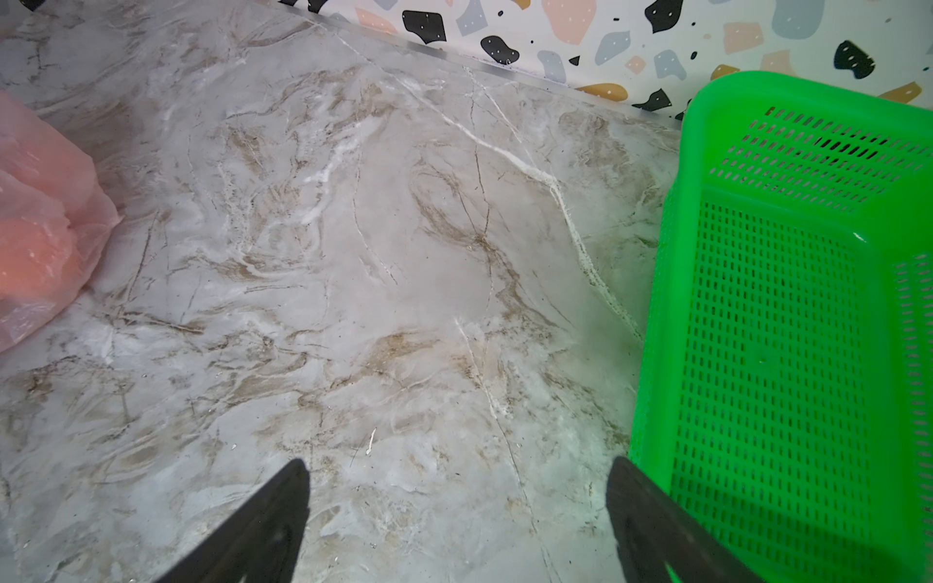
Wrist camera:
The fingertips would come level with the basket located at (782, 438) after a forward move of 12.5 centimeters.
The lateral correction needed for the basket is to the right.
